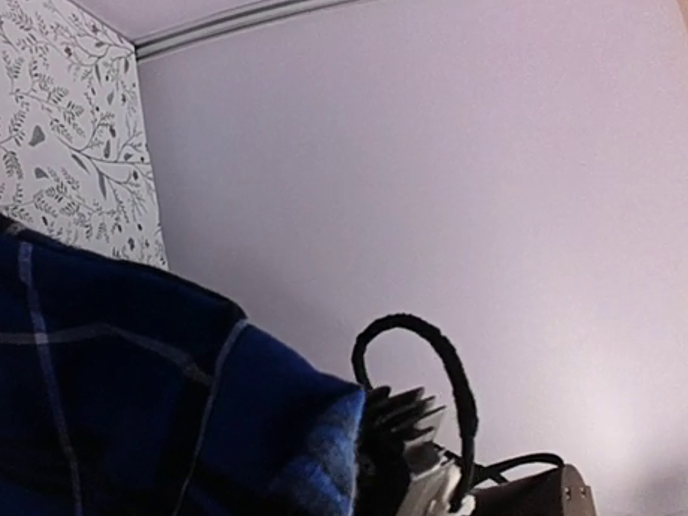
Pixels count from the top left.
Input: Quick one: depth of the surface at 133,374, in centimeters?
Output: 11.0 cm.
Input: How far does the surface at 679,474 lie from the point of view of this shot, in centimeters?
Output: The camera is 74.6 cm from the surface at 679,474.
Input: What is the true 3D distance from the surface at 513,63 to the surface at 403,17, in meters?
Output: Around 0.186 m.
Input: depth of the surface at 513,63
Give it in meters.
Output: It's 0.722 m away.
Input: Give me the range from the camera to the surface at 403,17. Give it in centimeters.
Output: About 73.0 cm from the camera.
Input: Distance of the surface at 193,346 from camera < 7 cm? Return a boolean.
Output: false
